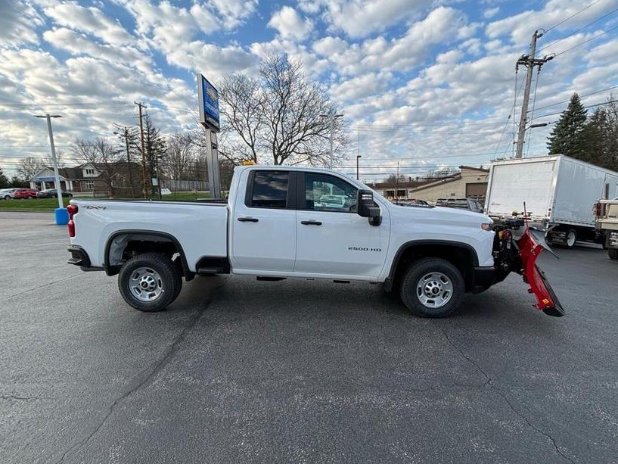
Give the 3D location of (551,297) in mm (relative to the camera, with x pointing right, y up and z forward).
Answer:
(3059, -832, 3634)

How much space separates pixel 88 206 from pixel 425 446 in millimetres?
4772

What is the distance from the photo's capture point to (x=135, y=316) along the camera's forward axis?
164 inches

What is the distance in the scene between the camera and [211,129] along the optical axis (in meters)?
12.3

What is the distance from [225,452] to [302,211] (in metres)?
2.67

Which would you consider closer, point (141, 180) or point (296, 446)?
point (296, 446)

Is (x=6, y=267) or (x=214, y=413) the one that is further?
(x=6, y=267)

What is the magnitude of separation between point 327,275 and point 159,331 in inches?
87.7

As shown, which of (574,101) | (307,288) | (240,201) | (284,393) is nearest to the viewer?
(284,393)

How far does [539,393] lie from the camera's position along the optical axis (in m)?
2.51

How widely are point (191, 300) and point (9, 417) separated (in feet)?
7.97

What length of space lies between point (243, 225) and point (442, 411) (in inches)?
118

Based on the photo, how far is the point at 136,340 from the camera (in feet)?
11.4

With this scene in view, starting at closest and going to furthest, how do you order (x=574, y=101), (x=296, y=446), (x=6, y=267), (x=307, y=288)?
(x=296, y=446), (x=307, y=288), (x=6, y=267), (x=574, y=101)

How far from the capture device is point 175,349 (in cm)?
329

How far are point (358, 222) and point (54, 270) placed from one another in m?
6.98

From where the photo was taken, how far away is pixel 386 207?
3925mm

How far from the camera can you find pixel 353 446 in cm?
201

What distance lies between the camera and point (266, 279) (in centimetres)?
428

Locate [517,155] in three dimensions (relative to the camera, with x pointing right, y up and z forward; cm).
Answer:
(1367, 501, 1891)

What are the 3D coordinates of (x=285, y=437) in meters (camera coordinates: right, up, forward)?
(-0.16, -1.45, 2.10)

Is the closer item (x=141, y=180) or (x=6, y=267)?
(x=6, y=267)

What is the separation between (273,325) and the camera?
381cm
